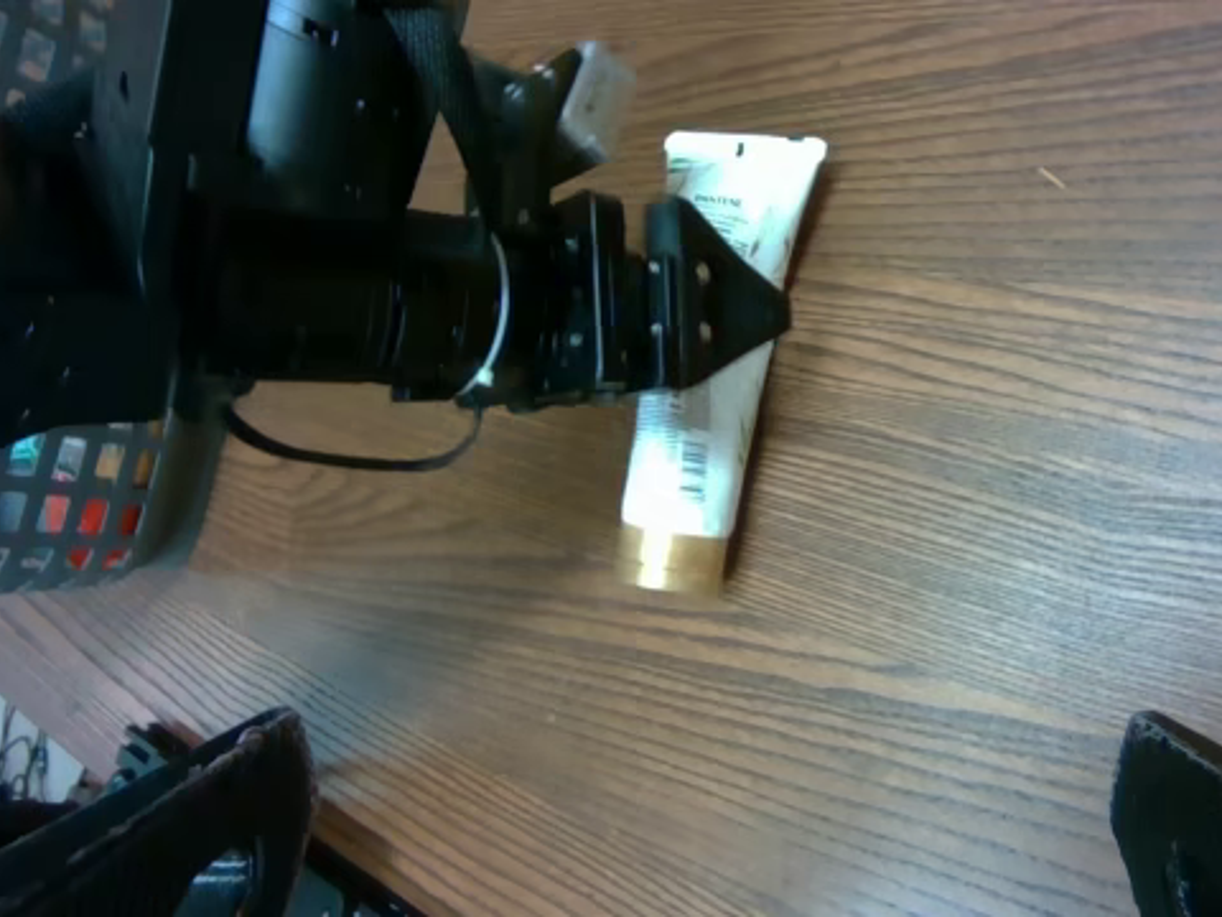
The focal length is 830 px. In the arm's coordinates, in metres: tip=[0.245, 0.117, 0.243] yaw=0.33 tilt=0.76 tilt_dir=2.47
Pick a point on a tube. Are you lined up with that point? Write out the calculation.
Tube: pixel (744, 174)
Where the gripper would land if lowered straight down: (1013, 656)
Error right in the picture ≈ -0.103 m
Error up in the picture ≈ 0.219 m
Picture right, in the arm's axes = (cos(yaw), sin(yaw)) = (cos(0.33), sin(0.33)) = (0.946, 0.324)
Picture up, in the arm's axes = (-sin(yaw), cos(yaw)) = (-0.324, 0.946)
Move = error right * picture right + error up * picture up = -0.103 * (0.946, 0.324) + 0.219 * (-0.324, 0.946) = (-0.168, 0.174) m
Goal = tip + move = (0.245, 0.117) + (-0.168, 0.174) = (0.077, 0.291) m
Length of the move = sqrt((-0.168)^2 + 0.174^2) = 0.242 m
Lined up (within 0.02 m)? 0.242 >= 0.02, so no
